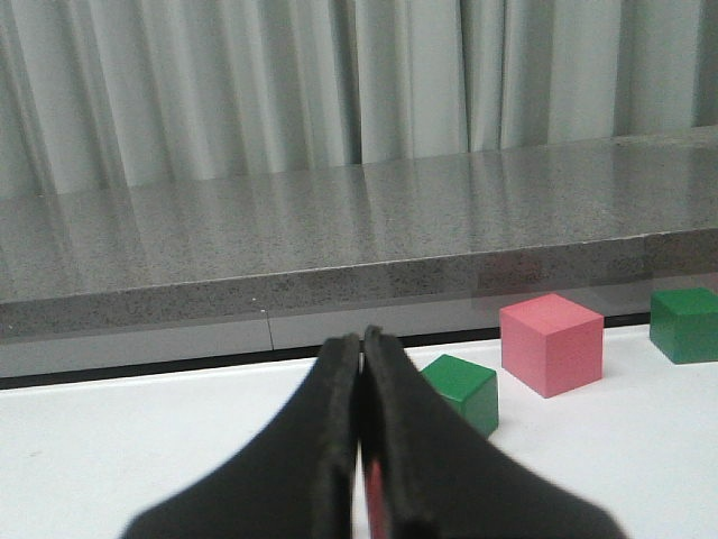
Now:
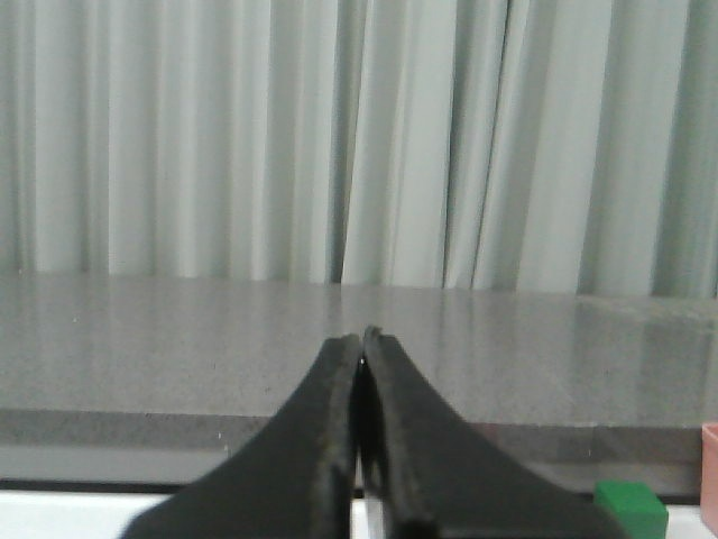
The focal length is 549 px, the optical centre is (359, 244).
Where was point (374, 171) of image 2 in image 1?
[379, 34]
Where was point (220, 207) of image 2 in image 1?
[224, 100]
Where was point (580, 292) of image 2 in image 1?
[616, 134]
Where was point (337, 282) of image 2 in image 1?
[357, 163]
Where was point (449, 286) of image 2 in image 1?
[475, 150]
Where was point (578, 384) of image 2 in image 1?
[623, 206]
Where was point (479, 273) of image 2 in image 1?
[506, 130]
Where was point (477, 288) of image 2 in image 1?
[505, 147]
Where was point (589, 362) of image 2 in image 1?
[633, 187]
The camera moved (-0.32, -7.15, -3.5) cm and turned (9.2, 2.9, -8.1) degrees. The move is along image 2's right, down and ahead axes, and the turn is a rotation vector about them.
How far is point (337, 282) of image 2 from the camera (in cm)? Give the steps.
Match in image 1: (357, 163)
Lens distortion: small
With the camera's turn undone = (357, 163) rotated by (-9.2, -2.9, 8.1) degrees = (335, 250)
Disparity in y = 250 - 282 = -32 px
Pixels from centre = 250 - 244 = 6 px
Depth = (focal length * move down - pixels from centre * move ahead) / disparity = (549 * (-7.15) - 6 * (-3.5)) / (-32) = (-3925.35 - (-21)) / (-32) = -3904.35 / (-32) = 122.0 cm
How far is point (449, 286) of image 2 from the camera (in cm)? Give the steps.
Match in image 1: (475, 150)
Lens distortion: small
With the camera's turn undone = (475, 150) rotated by (-9.2, -2.9, 8.1) degrees = (451, 254)
Disparity in y = 254 - 286 = -32 px
Pixels from centre = 254 - 244 = 10 px
Depth = (focal length * move down - pixels from centre * move ahead) / disparity = (549 * (-7.15) - 10 * (-3.5)) / (-32) = (-3925.35 - (-35)) / (-32) = -3890.35 / (-32) = 121.6 cm
